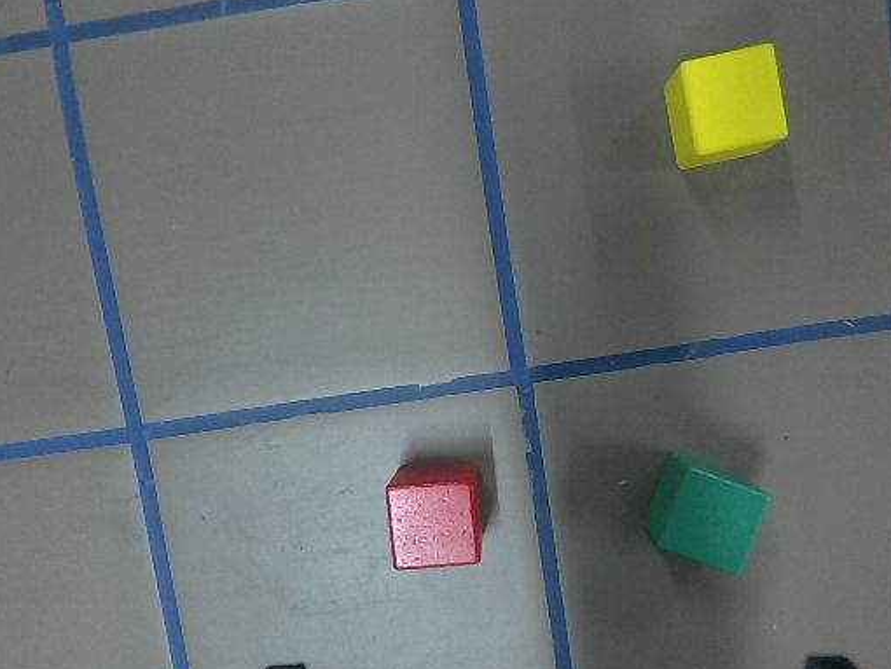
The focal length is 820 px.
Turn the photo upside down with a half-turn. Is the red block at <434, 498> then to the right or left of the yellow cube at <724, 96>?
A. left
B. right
B

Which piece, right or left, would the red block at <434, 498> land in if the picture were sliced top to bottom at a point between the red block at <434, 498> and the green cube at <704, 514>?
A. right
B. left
B

